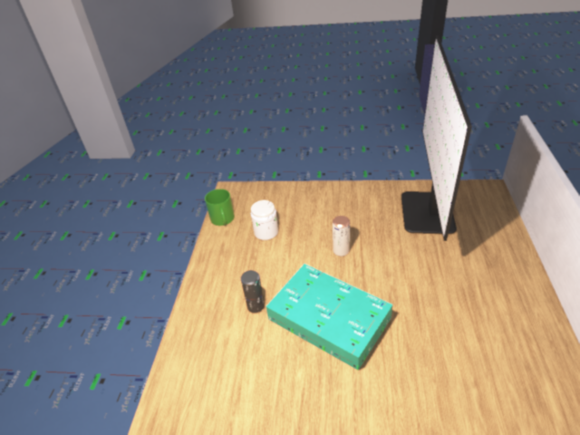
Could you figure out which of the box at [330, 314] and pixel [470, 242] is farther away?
I'd go with pixel [470, 242].
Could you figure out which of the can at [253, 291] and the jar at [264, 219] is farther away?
I'd go with the jar.
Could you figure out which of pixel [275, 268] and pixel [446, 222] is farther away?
I'd go with pixel [275, 268].
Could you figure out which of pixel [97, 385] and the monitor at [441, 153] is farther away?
I'd go with pixel [97, 385].
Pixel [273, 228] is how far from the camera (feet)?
The depth is 4.8 ft.
